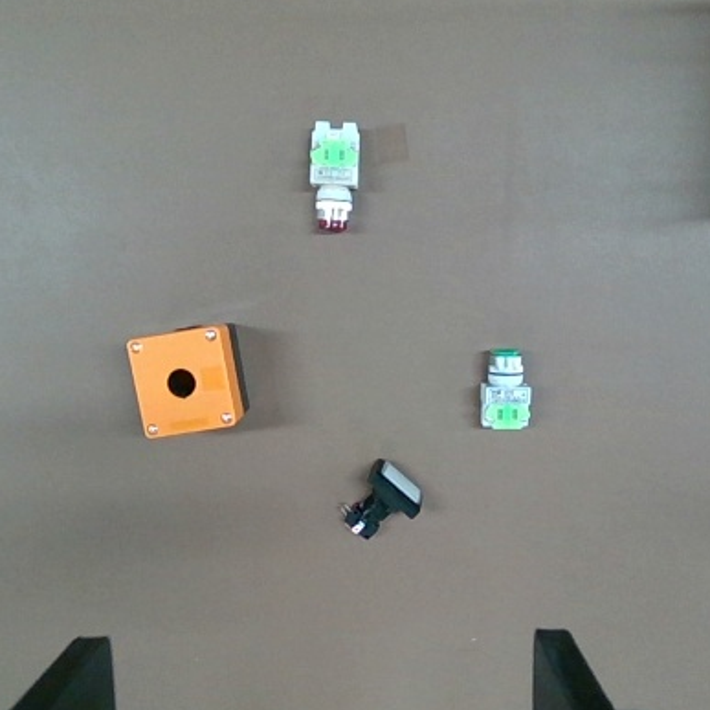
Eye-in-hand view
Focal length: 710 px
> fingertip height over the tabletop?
The tips are 43.8cm up.
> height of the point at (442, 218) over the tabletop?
It's 0.0cm up.
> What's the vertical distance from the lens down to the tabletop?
It's 59.2cm up.
